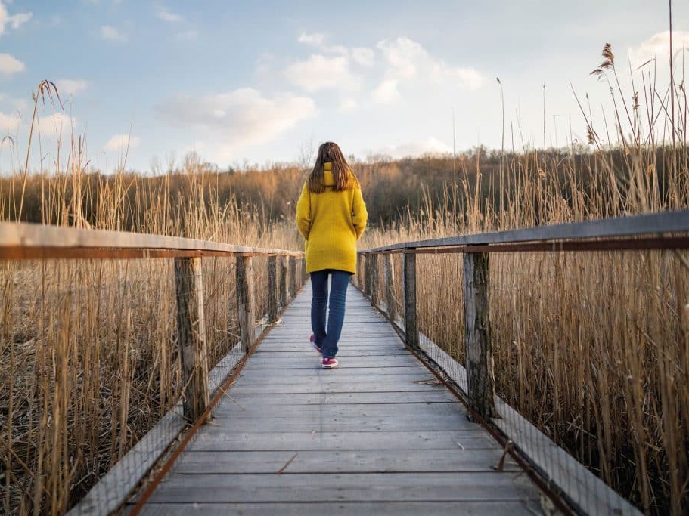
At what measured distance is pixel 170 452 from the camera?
1510 millimetres

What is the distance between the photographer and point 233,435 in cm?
172

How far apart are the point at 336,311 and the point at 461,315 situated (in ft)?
3.38

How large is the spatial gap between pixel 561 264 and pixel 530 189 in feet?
3.16

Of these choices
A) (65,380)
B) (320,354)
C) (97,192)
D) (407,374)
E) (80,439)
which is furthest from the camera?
(320,354)

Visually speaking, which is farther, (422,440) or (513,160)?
(513,160)

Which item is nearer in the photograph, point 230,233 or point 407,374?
point 407,374

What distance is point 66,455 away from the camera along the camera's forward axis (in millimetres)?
1270

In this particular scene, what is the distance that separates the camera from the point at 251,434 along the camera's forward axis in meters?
1.74

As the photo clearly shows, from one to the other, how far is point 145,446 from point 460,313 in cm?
234

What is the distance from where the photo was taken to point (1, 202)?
64.3 inches

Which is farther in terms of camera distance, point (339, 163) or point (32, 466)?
point (339, 163)

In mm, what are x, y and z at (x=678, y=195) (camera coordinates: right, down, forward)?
(1548, -291, 2013)

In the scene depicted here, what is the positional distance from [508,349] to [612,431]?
0.62 metres

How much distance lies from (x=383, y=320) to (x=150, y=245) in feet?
11.9

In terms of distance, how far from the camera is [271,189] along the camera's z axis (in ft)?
48.4

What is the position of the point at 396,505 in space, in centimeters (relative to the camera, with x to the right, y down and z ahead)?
(15, 72, 124)

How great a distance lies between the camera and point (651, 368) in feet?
5.77

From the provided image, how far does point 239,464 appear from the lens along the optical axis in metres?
1.48

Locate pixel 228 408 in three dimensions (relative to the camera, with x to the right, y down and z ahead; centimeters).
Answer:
(-56, 72, 204)

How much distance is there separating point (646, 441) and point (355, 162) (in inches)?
816

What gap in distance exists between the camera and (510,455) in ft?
4.85

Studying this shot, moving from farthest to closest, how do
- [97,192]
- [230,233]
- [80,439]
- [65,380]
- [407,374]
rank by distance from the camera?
[230,233], [407,374], [97,192], [80,439], [65,380]
